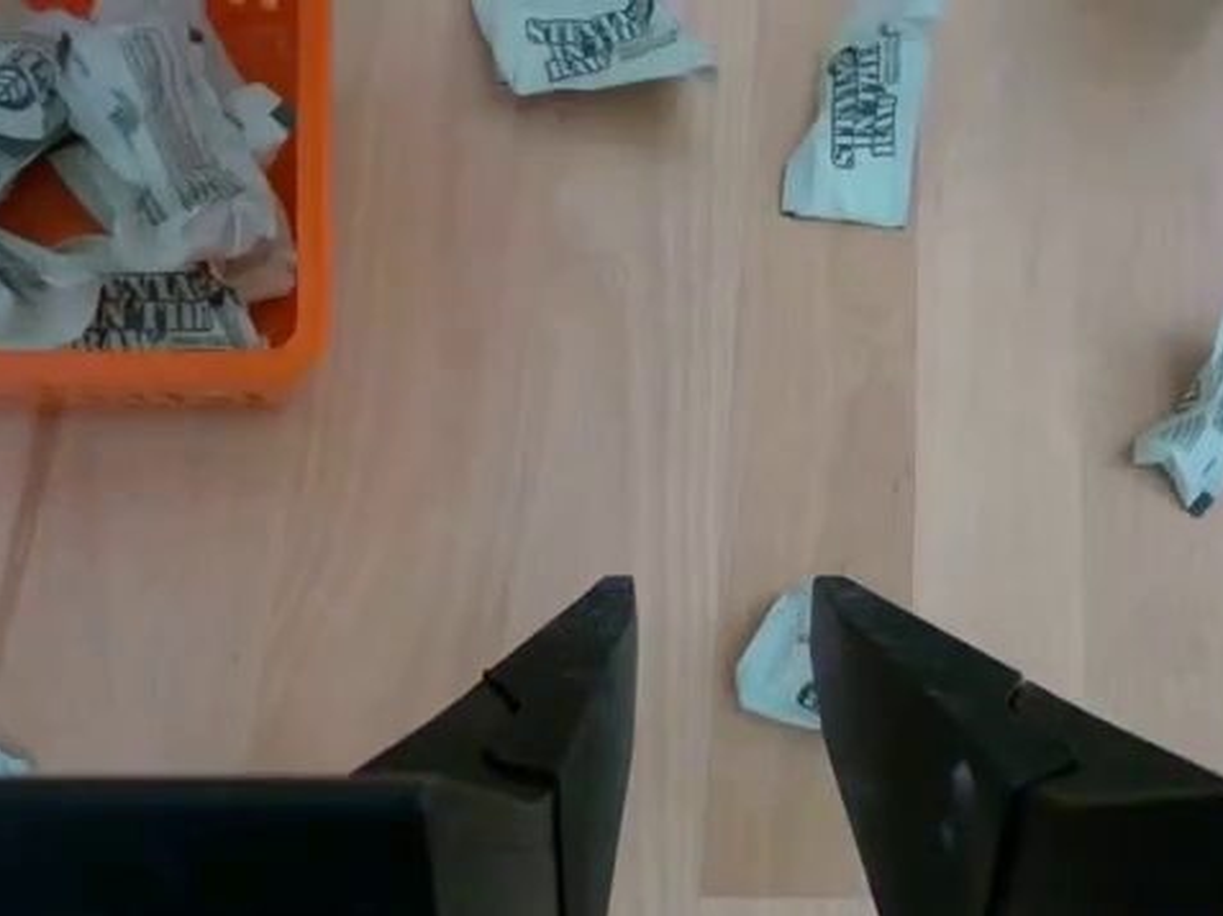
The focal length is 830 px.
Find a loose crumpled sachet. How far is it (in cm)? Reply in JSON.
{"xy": [778, 658], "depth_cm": 18.0}
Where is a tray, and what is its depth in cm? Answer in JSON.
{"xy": [126, 375], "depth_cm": 11.8}
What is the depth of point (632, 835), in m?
0.174
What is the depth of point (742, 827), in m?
0.178
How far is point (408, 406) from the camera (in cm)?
18.1
